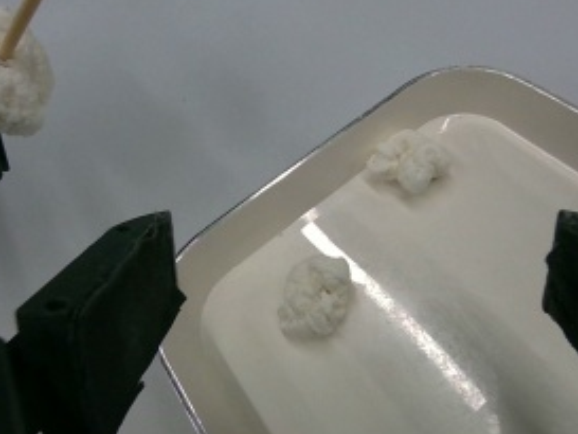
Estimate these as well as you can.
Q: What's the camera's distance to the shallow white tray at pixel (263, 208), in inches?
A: About 6.2 in
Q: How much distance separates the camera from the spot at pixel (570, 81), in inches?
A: About 6.8 in
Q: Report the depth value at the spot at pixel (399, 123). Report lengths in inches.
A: About 6.7 in
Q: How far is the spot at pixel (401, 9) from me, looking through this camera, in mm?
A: About 220 mm
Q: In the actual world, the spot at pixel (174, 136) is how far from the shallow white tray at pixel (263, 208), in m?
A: About 0.074 m
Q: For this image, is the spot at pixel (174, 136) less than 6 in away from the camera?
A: No
